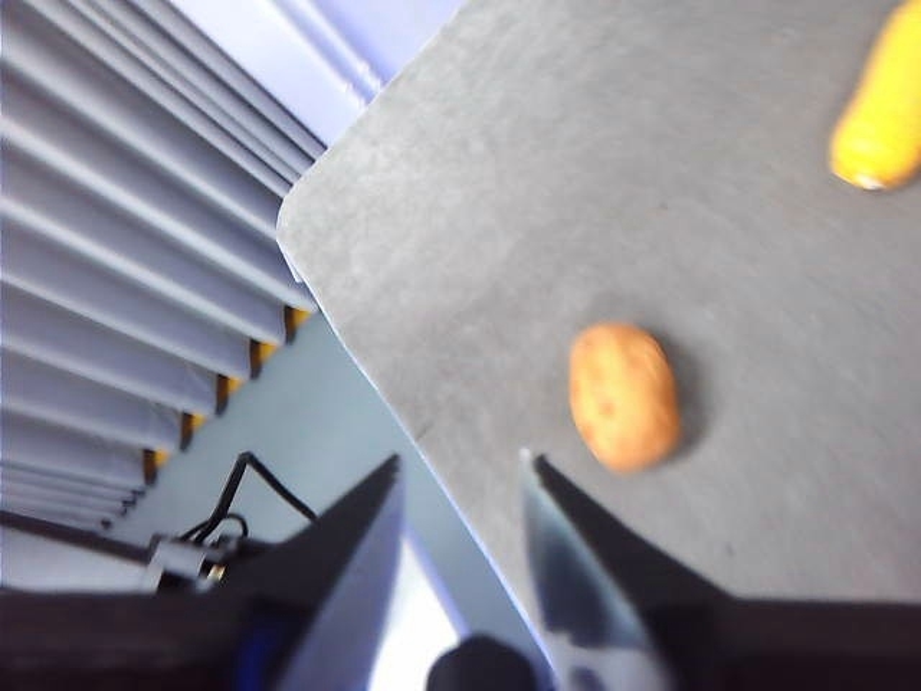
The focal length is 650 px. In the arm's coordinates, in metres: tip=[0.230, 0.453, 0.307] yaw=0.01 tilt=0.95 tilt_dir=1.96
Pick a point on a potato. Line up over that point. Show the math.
Potato: pixel (623, 396)
Where the gripper would land: (701, 611)
Offset right in the picture ≈ -0.016 m
Offset up in the picture ≈ 0.108 m
Picture right, in the arm's axes = (cos(yaw), sin(yaw)) = (cos(0.01), sin(0.01)) = (1.000, 0.010)
Picture up, in the arm's axes = (-sin(yaw), cos(yaw)) = (-0.010, 1.000)
Move = offset right · picture right + offset up · picture up = -0.016 · (1.000, 0.010) + 0.108 · (-0.010, 1.000) = (-0.017, 0.108) m
New position = tip + move = (0.230, 0.453) + (-0.017, 0.108) = (0.213, 0.561) m
Distance to move = √((-0.017)² + 0.108²) = 0.109 m
Lined up to begin with (within 0.02 m)? 0.109 ≥ 0.02, so no
